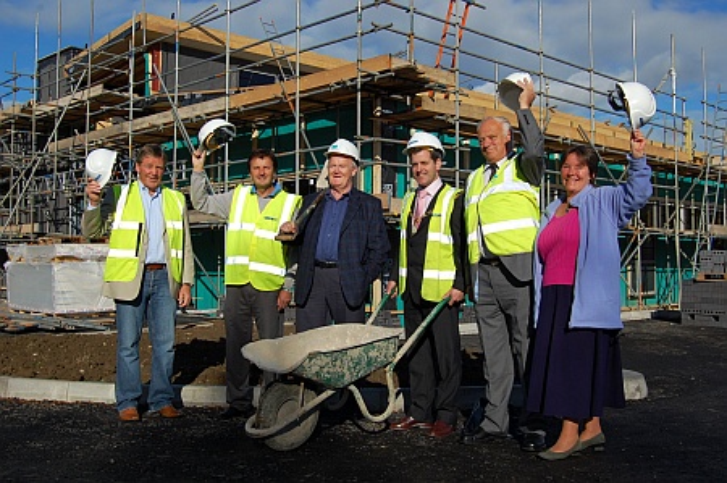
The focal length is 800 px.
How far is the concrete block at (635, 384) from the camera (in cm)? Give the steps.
Edge pixels: (635, 371), (635, 400)
Physical size ~ 27.1 cm
Apparent size = 400 - 371 = 29 px
Distance = focal length * physical size / apparent size = 800 * 27.1 / 29 = 747.6 cm
